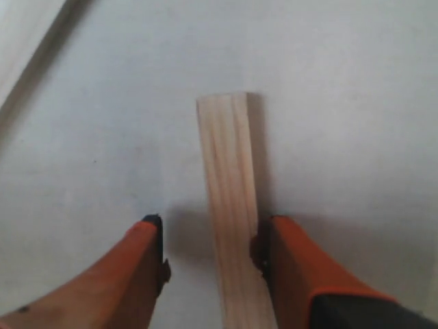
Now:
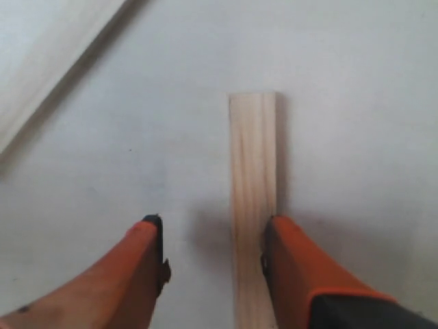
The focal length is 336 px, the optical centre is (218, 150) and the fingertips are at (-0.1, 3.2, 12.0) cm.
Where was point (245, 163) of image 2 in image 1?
[220, 168]
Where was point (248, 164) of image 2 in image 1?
[223, 169]
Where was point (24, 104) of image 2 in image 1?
out of view
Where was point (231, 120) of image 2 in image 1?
[201, 125]
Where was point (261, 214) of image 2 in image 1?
[241, 215]
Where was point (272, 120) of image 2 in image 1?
[242, 122]
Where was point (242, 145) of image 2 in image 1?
[215, 150]
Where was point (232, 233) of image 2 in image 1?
[213, 237]
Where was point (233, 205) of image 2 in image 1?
[211, 209]
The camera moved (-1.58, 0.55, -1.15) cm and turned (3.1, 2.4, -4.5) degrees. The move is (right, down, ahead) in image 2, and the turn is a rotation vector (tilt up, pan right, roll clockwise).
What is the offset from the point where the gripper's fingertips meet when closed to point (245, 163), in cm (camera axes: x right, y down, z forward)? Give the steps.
Match in image 1: (220, 168)
Lens distortion: small
Corrected for the turn = (220, 168) rotated by (-3.1, -2.4, 4.5) degrees = (204, 186)
Parallax in x = 204 − 245 = -41 px
Pixels from centre = 204 − 218 = -14 px
Depth = (focal length × move right − pixels from centre × move ahead) ÷ parallax = (336 × (-1.58) − (-14) × (-1.15)) ÷ (-41) = (-530.88 − 16.1) ÷ (-41) = -546.98 ÷ (-41) = 13.3 cm
Right of the camera = (x − centre x) × depth ÷ focal length = (245 − 218) × 13.3 ÷ 336 = 1.1 cm
Down from the camera = (y − centre y) × depth ÷ focal length = (163 − 150) × 13.3 ÷ 336 = 0.5 cm
Offset = (right, down, depth) − fingertips = (1.1, 0.5, 13.3) − (-0.1, 3.2, 12.0) = (1.2, -2.7, 1.3) cm
Would closing now pinch that exact spot? no
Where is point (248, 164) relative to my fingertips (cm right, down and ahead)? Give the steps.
Match in image 1: (223, 169)
Lens distortion: small
Corrected for the turn = (223, 169) rotated by (-3.1, -2.4, 4.5) degrees = (207, 187)
Parallax in x = 207 − 248 = -41 px
Pixels from centre = 207 − 218 = -11 px
Depth = (focal length × move right − pixels from centre × move ahead) ÷ parallax = (336 × (-1.58) − (-11) × (-1.15)) ÷ (-41) = (-530.88 − 12.65) ÷ (-41) = -543.53 ÷ (-41) = 13.3 cm
Right of the camera = (x − centre x) × depth ÷ focal length = (248 − 218) × 13.3 ÷ 336 = 1.2 cm
Down from the camera = (y − centre y) × depth ÷ focal length = (164 − 150) × 13.3 ÷ 336 = 0.6 cm
Offset = (right, down, depth) − fingertips = (1.2, 0.6, 13.3) − (-0.1, 3.2, 12.0) = (1.3, -2.6, 1.3) cm
Would closing now pinch that exact spot? no
